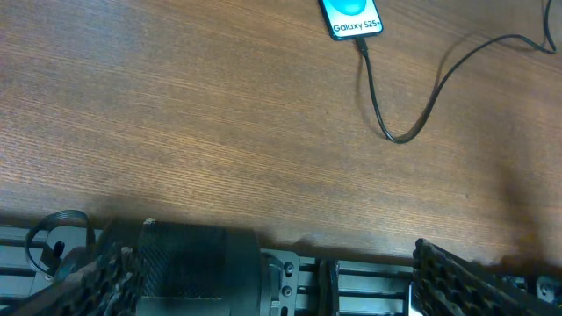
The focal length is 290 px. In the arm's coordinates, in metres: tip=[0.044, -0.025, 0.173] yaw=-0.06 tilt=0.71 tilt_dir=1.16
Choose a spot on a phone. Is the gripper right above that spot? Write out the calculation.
Phone: pixel (352, 17)
Spot straight below the gripper: (222, 232)
Offset right in the image ≈ 0.144 m
Offset up in the image ≈ 0.261 m
Image right, in the arm's axes = (cos(yaw), sin(yaw)) = (cos(-0.06), sin(-0.06)) = (0.998, -0.060)
Image up, in the arm's axes = (-sin(yaw), cos(yaw)) = (0.060, 0.998)
Move = offset right × image right + offset up × image up = 0.144 × (0.998, -0.060) + 0.261 × (0.060, 0.998) = (0.159, 0.252) m
Target = tip + move = (0.044, -0.025) + (0.159, 0.252) = (0.203, 0.227) m
Distance to move = √(0.159² + 0.252²) = 0.298 m
Lined up (within 0.02 m)? 0.298 ≥ 0.02, so no
